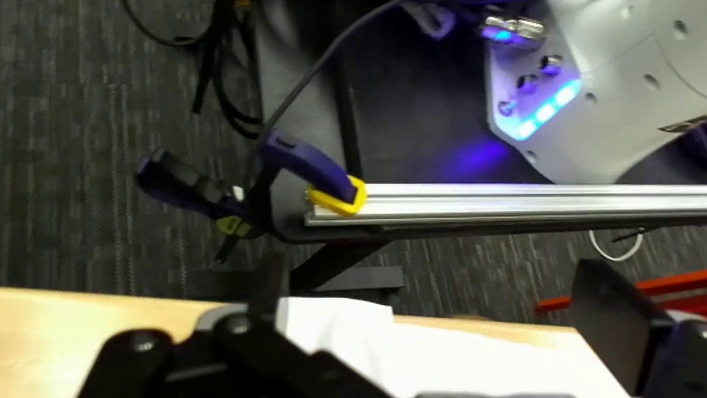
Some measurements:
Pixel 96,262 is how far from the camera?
1.27 metres.
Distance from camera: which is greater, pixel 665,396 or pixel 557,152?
Pixel 557,152.
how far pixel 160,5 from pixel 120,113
0.41 metres.
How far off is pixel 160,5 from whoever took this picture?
1.63 metres.
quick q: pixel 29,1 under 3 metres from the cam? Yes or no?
Yes.
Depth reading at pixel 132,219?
1.34 metres.
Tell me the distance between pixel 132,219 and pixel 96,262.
0.14 metres.
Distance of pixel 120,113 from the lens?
1.45 metres.
